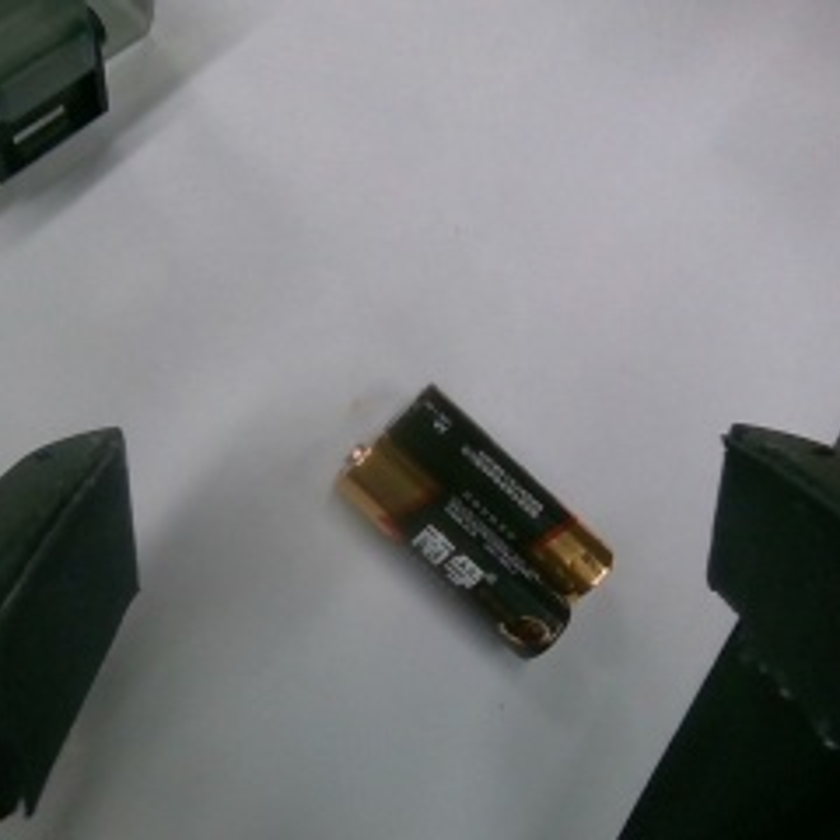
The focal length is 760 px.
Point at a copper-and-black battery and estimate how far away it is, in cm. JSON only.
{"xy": [435, 481], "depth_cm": 14.1}
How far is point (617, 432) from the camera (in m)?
0.173
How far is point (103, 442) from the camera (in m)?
0.094
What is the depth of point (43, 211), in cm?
14.3
